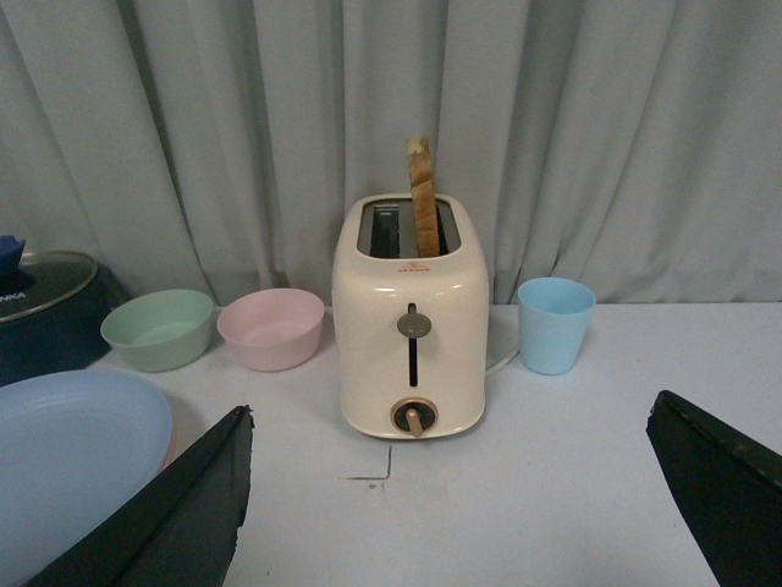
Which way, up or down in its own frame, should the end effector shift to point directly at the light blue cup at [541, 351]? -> Move the gripper down.
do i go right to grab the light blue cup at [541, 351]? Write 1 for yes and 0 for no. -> 1
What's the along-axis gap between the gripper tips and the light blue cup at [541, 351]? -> I'd say 32.6 cm.
